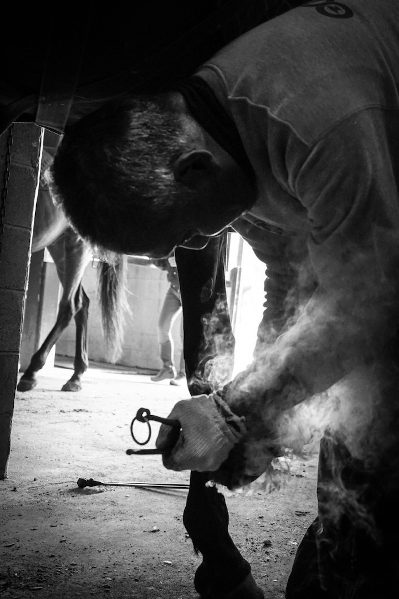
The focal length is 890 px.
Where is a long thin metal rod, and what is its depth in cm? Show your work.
Location: (135, 484)
Edge pixels: (77, 483), (189, 486)
Apparent size = sqrt((189 - 77)**2 + (486 - 483)**2) = 112 px
Actual size ~ 41.9 cm
Distance from the camera = focal length * actual size / apparent size = 890 * 41.9 / 112 = 333.0 cm
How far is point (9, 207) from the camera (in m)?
3.372
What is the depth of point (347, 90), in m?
2.423
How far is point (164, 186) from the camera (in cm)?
249.3
